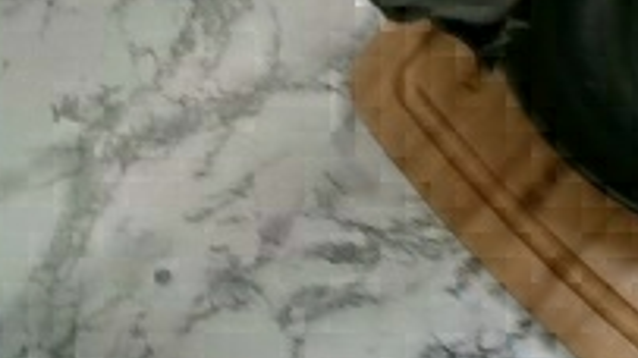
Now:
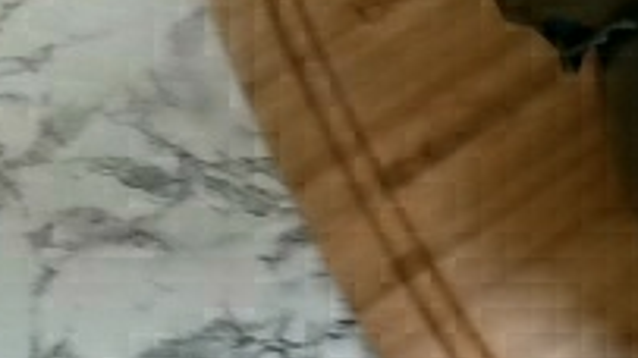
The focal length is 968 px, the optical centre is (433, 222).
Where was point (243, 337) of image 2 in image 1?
[452, 354]
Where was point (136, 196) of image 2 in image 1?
[343, 268]
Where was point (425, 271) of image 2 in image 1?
[575, 266]
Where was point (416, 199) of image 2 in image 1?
[551, 214]
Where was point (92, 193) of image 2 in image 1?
[311, 274]
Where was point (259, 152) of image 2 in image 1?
[422, 211]
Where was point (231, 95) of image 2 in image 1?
[389, 174]
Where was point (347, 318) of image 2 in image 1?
[525, 320]
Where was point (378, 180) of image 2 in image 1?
[519, 207]
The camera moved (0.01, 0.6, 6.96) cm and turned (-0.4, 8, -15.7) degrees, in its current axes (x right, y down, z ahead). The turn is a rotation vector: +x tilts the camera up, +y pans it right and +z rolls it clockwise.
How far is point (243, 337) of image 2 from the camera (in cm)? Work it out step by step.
In image 1: (452, 354)
Lens distortion: small
Corrected for the turn = (452, 354) rotated by (0.4, -8, 15.7) degrees = (282, 330)
Parallax in x = 282 − 243 = 39 px
Pixels from centre = 282 − 433 = -151 px
Depth = (focal length × move right − pixels from centre × move ahead) ÷ parallax = (968 × 0.01 − (-151) × 6.96) ÷ 39 = (9.68 − (-1050.96)) ÷ 39 = 1060.64 ÷ 39 = 27.2 cm
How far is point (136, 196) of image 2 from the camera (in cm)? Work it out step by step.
In image 1: (343, 268)
Lens distortion: small
Corrected for the turn = (343, 268) rotated by (0.4, -8, 15.7) degrees = (197, 217)
Parallax in x = 197 − 136 = 61 px
Pixels from centre = 197 − 433 = -236 px
Depth = (focal length × move right − pixels from centre × move ahead) ÷ parallax = (968 × 0.01 − (-236) × 6.96) ÷ 61 = (9.68 − (-1642.56)) ÷ 61 = 1652.24 ÷ 61 = 27.1 cm
